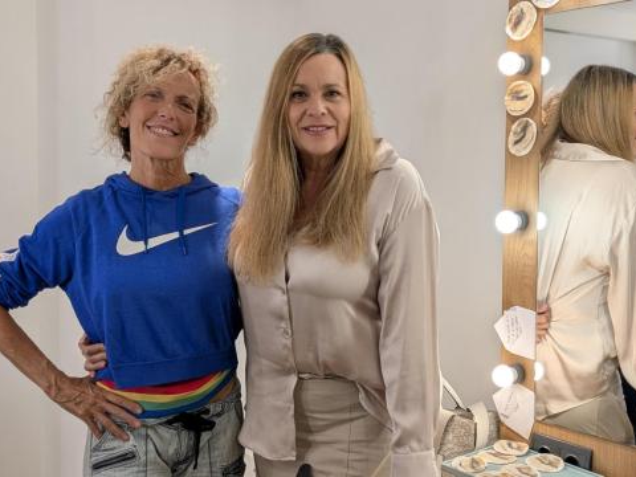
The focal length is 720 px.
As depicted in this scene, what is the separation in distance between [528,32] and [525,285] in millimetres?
593

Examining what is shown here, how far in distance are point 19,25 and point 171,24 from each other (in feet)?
1.45

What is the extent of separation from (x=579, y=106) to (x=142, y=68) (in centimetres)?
93

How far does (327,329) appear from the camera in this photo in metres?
1.33

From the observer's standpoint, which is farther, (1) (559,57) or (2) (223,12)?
(2) (223,12)

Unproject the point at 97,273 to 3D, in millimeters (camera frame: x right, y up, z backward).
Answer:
(-423, -67, -1391)

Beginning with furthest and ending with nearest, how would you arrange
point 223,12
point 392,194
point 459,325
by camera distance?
point 223,12 → point 459,325 → point 392,194

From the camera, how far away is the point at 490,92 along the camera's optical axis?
1.80 m

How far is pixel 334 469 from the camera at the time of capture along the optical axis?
1.39 metres

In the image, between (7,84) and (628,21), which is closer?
(628,21)

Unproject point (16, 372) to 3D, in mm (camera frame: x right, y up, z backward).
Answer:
(-863, -385, -2084)

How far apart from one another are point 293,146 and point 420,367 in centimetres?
48

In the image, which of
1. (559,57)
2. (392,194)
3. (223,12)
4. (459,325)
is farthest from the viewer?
(223,12)

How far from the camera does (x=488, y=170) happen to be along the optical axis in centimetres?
182

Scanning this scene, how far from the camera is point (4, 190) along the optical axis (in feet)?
6.66

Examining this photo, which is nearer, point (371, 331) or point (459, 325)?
point (371, 331)

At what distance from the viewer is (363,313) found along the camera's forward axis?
1.34 meters

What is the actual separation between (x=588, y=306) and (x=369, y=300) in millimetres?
541

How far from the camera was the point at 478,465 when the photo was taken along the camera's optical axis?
1589mm

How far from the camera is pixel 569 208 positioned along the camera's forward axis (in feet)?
5.21

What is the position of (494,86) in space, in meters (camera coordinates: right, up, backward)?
(0.44, 0.38, -1.79)

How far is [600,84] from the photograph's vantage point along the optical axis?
1.49 m

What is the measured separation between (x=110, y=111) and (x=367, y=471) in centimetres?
91
